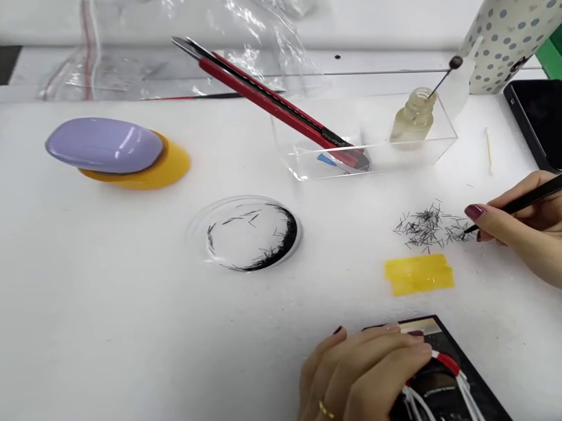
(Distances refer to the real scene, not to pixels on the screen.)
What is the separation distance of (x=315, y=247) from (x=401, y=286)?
0.259 ft

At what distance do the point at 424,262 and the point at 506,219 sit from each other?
2.94 inches

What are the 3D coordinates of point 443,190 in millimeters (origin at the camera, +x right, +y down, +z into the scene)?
(137, -26, 158)

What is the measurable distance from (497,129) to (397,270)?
0.21 meters

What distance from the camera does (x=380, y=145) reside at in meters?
0.17

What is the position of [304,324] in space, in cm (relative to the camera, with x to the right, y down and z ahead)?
(1.5, 10.8, 15.9)

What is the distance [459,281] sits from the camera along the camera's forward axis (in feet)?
0.43

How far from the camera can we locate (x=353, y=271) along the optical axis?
0.16m

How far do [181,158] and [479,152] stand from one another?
0.884 feet

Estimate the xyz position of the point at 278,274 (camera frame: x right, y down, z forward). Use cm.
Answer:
(-0.1, 6.4, 17.8)

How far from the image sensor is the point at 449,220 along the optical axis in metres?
0.15

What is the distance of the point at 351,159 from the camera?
0.17m

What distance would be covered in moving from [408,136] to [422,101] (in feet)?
0.09

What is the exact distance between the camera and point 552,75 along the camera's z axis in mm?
179

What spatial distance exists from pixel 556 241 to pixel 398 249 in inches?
4.05

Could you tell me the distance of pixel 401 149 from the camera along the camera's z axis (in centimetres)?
16.2

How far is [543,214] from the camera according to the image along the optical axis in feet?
0.29

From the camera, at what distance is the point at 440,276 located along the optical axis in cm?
13.7
